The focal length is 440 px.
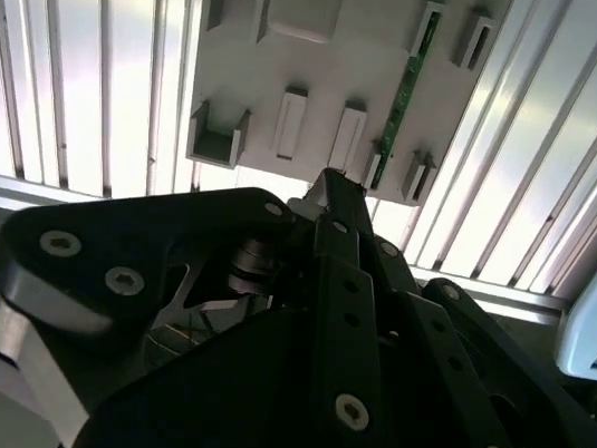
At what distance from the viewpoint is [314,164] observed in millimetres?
368

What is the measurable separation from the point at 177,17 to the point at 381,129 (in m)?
0.174

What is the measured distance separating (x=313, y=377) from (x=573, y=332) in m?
0.429

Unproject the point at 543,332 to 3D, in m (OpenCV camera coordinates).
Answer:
(0.274, 0.121, 0.484)

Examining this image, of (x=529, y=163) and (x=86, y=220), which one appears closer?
(x=86, y=220)

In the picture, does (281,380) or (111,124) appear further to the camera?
(111,124)

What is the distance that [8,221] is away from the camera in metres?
0.075

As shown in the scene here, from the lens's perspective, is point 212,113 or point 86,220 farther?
point 212,113

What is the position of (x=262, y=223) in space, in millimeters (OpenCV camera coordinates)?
(-9, 0, 110)

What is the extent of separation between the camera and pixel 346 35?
0.314 meters

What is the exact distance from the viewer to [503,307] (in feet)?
1.458

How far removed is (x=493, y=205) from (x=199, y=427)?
0.378 metres

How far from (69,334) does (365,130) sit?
307 mm

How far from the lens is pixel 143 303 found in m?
0.073

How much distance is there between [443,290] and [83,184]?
372mm

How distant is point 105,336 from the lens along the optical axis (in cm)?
7.0

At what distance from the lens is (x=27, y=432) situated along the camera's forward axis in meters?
1.418

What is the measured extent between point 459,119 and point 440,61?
4.9cm

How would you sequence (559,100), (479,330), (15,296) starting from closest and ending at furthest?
1. (15,296)
2. (479,330)
3. (559,100)

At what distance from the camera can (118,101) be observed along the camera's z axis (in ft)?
1.184

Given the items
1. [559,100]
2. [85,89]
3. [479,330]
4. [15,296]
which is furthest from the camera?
[85,89]

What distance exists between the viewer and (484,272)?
427mm

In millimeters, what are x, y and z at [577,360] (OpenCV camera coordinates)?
(270, 132, 418)
